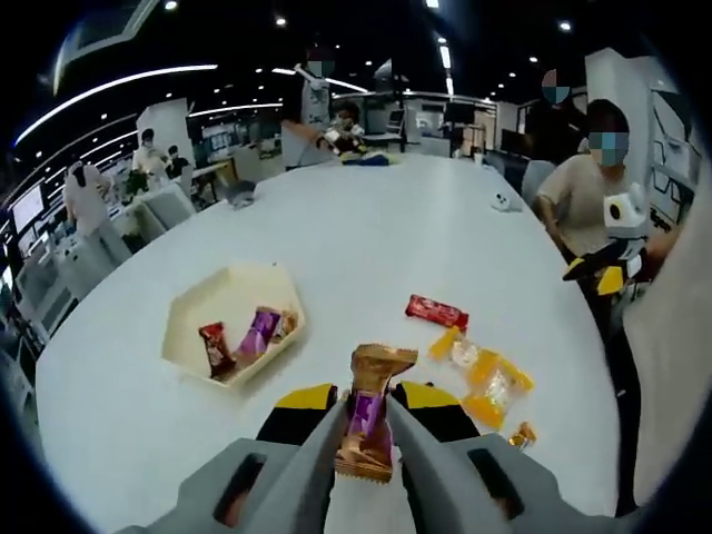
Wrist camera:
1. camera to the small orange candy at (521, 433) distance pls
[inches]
It's 5.8 in away.
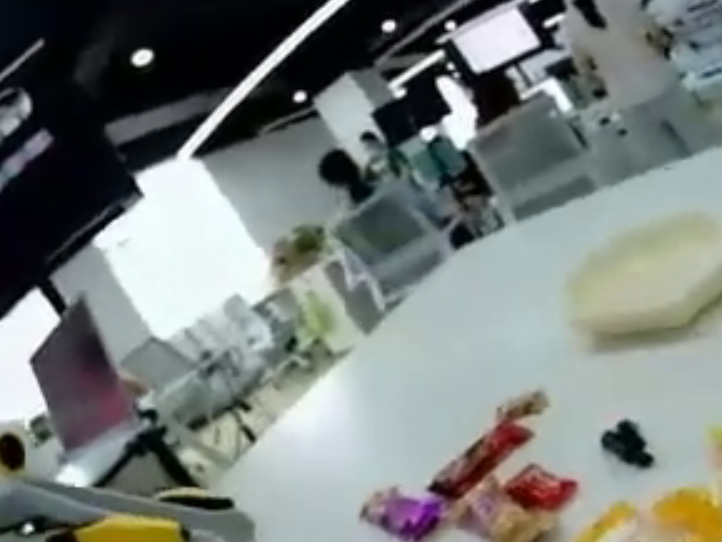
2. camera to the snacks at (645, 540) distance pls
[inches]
It's 7.6 in away.
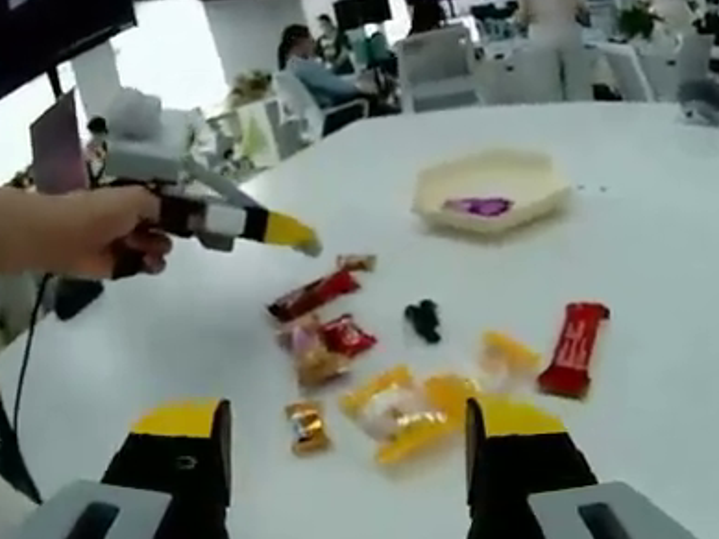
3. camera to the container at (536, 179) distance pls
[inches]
It's 18.6 in away.
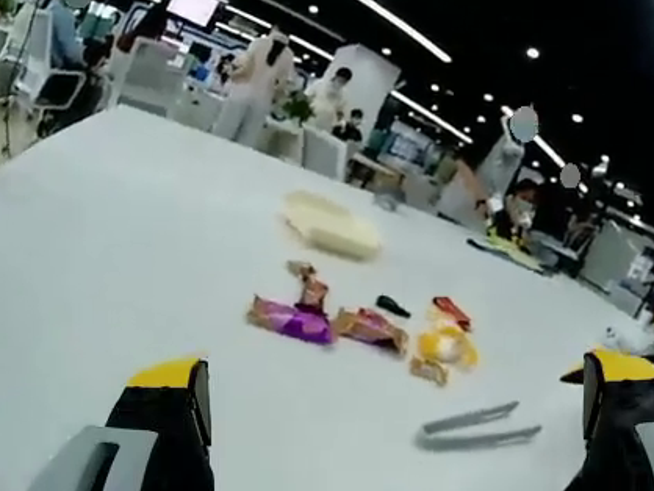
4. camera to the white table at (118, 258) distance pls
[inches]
It's 11.0 in away.
